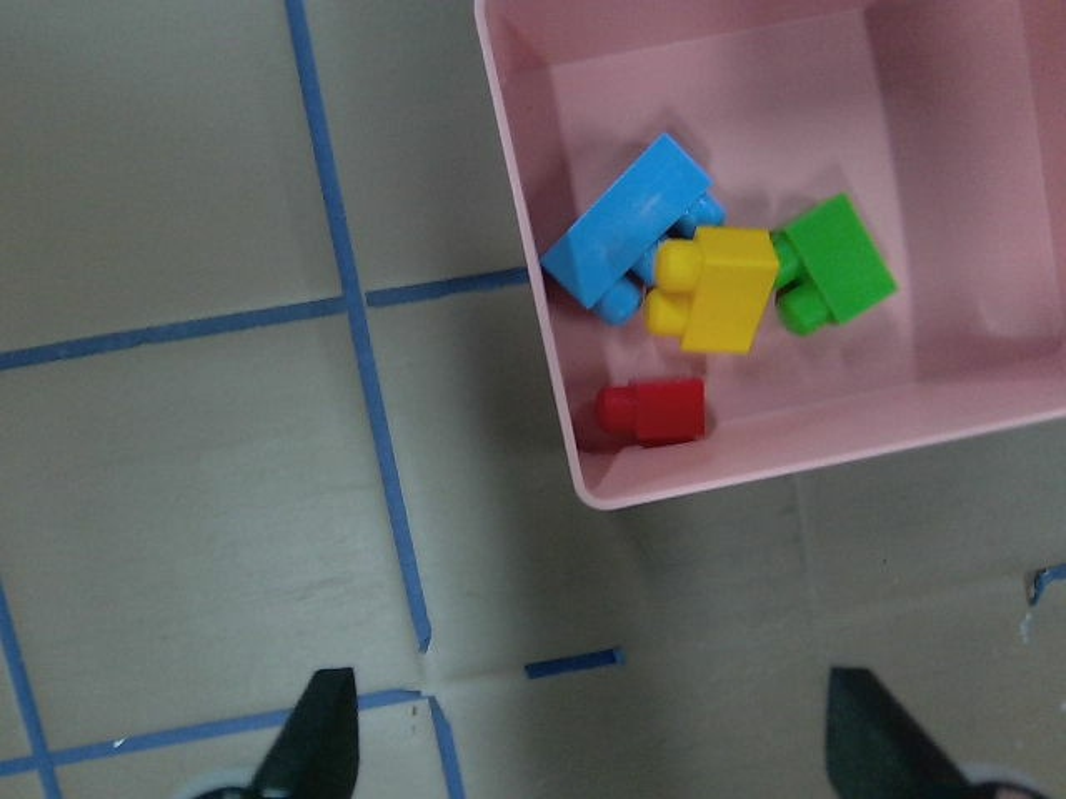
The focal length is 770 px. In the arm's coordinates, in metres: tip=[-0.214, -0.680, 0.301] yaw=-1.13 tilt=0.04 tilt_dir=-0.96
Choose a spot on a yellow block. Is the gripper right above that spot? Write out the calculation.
Yellow block: pixel (708, 298)
Going straight down, the gripper lands at: (536, 449)
Gap right in the picture ≈ 0.089 m
Gap up in the picture ≈ 0.087 m
Picture right, in the arm's axes = (cos(yaw), sin(yaw)) = (cos(-1.13), sin(-1.13)) = (0.427, -0.904)
Picture up, in the arm's axes = (-sin(yaw), cos(yaw)) = (0.904, 0.427)
Move = gap right × picture right + gap up × picture up = 0.089 × (0.427, -0.904) + 0.087 × (0.904, 0.427) = (0.117, -0.043) m
Goal = tip + move = (-0.214, -0.680) + (0.117, -0.043) = (-0.097, -0.723) m
Distance to move = √(0.117² + (-0.043)²) = 0.125 m
Lined up (within 0.02 m)? 0.125 ≥ 0.02, so no
